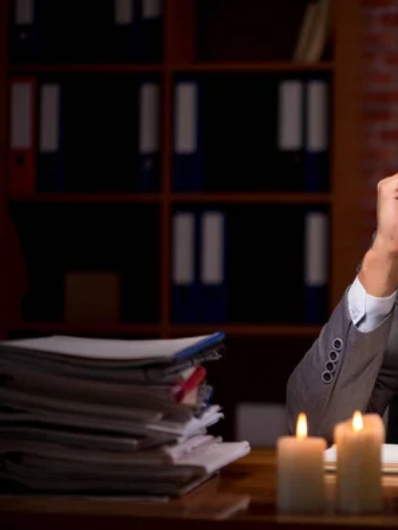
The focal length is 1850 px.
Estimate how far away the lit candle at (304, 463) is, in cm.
185.6
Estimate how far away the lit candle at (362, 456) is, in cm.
185.8
